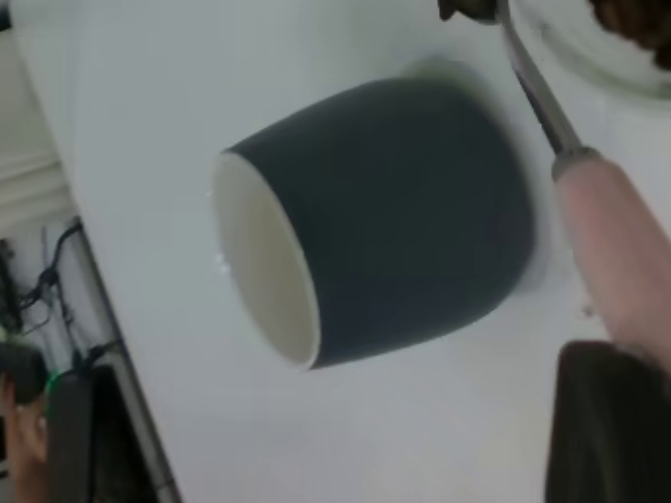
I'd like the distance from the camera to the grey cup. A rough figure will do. about 38 centimeters
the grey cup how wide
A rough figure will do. about 11 centimeters
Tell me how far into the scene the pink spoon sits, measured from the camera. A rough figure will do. about 12 centimeters
